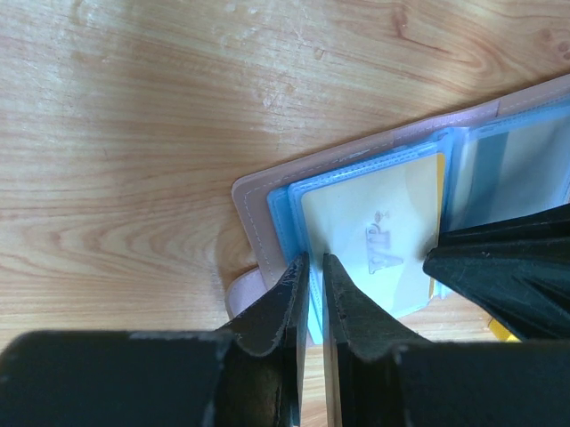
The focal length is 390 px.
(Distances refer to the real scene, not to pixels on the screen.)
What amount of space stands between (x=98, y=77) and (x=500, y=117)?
0.13m

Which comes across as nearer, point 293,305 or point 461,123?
point 293,305

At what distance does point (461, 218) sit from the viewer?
15.9 centimetres

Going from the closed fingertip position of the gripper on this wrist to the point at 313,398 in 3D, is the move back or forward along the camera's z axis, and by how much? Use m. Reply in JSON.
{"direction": "forward", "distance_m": 0.083}

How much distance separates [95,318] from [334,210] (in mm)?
96

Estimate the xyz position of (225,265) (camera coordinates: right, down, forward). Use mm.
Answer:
(-22, 20, 149)

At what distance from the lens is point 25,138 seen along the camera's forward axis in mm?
105

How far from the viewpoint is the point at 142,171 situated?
0.12 meters

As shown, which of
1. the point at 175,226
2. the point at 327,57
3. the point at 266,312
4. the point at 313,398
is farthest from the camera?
the point at 313,398

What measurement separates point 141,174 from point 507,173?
0.453 feet

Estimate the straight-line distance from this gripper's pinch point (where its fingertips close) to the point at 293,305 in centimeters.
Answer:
5.6

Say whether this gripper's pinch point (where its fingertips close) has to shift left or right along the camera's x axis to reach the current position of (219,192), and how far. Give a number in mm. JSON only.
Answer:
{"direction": "left", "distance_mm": 33}

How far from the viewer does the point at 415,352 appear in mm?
33

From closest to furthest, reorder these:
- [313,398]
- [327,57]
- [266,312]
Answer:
[266,312] → [327,57] → [313,398]

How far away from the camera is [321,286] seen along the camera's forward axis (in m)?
0.15

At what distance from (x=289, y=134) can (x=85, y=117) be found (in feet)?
0.19

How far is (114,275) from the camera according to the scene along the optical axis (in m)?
0.14

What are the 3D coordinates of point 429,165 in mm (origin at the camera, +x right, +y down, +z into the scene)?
(52, -18, 135)

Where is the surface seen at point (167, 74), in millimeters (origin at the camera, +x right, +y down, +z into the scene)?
(-31, -37, 104)

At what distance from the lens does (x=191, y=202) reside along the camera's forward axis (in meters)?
0.13

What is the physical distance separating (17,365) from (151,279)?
0.370 ft

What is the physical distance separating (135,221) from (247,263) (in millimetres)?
44

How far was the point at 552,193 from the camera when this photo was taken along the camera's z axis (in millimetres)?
167

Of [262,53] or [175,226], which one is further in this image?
[175,226]

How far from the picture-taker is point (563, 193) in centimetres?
16.9

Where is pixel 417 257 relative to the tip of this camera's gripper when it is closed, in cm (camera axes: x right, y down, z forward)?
(4.5, 0.0, 1.2)

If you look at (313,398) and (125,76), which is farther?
(313,398)
